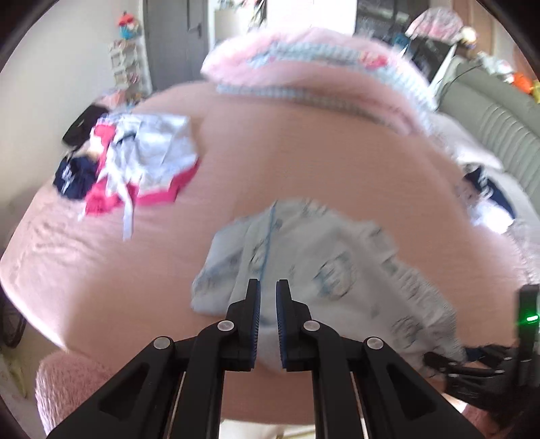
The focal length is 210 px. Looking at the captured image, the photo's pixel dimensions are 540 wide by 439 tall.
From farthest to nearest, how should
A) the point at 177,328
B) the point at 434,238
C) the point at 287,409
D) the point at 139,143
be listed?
the point at 139,143 > the point at 434,238 > the point at 177,328 > the point at 287,409

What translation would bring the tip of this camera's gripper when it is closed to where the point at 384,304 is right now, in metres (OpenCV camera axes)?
(0.105, 0.033, 0.030)

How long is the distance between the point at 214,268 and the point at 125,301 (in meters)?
0.126

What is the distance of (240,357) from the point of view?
65 mm

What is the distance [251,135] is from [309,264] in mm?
375

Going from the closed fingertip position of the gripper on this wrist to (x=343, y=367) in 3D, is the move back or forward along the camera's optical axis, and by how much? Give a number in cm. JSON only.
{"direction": "back", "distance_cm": 7.8}

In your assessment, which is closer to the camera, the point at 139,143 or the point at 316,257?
the point at 316,257

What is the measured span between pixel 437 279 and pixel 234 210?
32.6 cm

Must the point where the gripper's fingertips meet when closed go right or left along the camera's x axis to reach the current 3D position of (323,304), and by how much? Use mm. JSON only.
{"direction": "right", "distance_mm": 47}

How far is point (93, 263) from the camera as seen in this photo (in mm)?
224

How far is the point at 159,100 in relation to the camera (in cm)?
75.1

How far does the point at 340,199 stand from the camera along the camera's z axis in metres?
0.323

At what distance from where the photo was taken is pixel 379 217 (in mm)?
303

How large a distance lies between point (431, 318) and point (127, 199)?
452mm

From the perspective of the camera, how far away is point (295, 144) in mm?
434

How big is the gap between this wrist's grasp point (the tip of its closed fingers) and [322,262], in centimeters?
7.4

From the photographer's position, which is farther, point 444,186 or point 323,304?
point 444,186

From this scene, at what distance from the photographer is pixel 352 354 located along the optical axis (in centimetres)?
6.3

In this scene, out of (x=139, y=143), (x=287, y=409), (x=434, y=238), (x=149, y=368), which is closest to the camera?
(x=149, y=368)

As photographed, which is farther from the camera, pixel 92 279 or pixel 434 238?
pixel 434 238

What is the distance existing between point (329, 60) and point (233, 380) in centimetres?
88.5

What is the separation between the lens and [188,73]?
185.1 cm

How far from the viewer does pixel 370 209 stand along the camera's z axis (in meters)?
0.313

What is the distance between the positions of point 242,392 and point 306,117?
643 mm

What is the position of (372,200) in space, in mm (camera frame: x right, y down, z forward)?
(180, -51, 328)

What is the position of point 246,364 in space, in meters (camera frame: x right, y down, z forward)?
(-0.008, 0.049, 0.065)

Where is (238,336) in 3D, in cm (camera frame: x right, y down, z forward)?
(-1.2, 4.1, 7.3)
